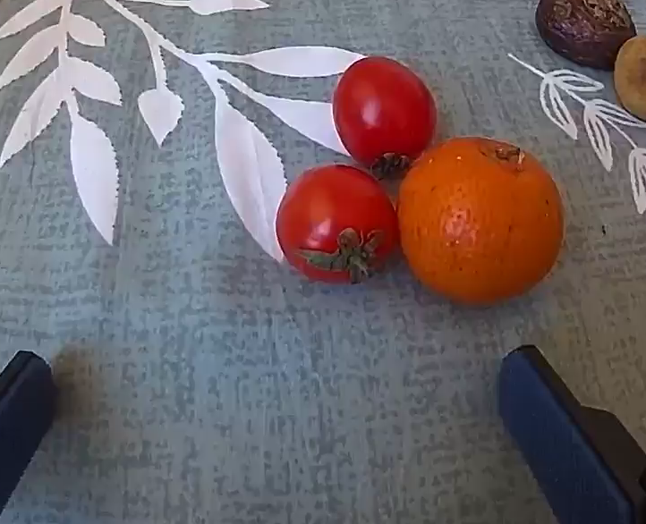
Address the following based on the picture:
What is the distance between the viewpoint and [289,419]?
11.2cm

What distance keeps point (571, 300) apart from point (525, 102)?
0.071m

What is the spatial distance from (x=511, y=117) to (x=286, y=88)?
71mm

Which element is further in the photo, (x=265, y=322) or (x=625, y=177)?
(x=625, y=177)

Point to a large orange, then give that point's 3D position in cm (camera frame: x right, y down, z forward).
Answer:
[480, 220], at (3.2, -0.8, 10.8)

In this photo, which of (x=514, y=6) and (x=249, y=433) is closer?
(x=249, y=433)

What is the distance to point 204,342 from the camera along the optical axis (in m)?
0.118

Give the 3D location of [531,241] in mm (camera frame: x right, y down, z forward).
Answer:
(44, -3, 110)

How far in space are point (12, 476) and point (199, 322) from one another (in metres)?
0.054

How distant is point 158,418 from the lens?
0.109 metres

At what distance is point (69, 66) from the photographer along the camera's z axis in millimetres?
161

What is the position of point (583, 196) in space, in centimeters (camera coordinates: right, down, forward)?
(7.6, -1.7, 14.7)

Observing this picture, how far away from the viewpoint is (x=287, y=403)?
113 mm

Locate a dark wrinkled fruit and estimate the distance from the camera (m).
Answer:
(585,25), 0.164 m

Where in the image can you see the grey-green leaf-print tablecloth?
(190, 325)

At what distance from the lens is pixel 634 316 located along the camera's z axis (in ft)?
0.417

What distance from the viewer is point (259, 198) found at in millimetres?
139

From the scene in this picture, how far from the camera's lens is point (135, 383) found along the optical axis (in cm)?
11.3

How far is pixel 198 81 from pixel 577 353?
0.433 feet

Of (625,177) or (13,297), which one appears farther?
(625,177)
